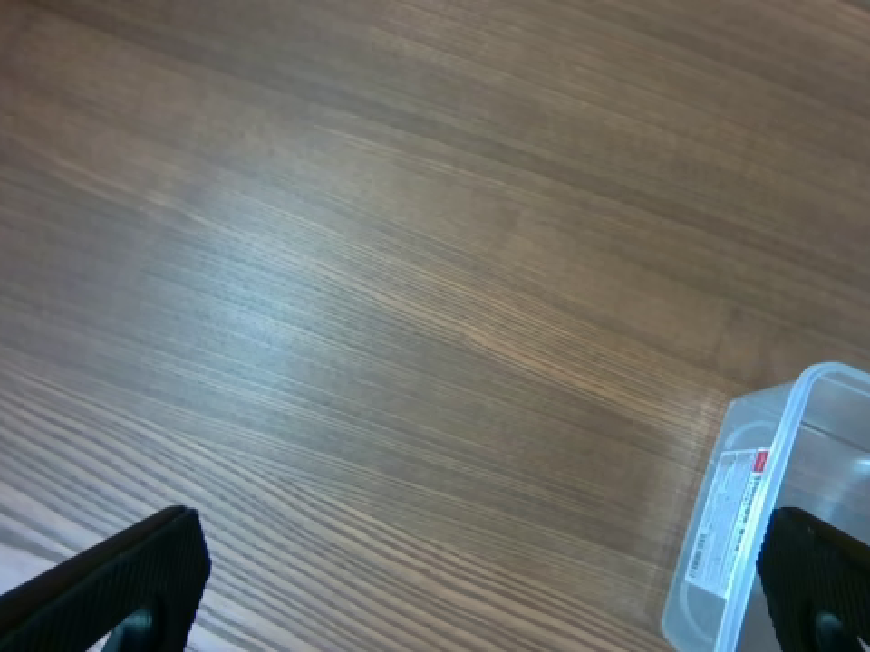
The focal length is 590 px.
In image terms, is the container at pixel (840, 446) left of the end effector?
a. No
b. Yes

a

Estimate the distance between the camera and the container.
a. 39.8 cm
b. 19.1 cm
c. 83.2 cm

a

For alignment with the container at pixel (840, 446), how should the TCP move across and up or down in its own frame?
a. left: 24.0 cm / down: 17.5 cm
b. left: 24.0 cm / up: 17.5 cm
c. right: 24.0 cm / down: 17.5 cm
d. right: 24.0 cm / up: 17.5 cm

c

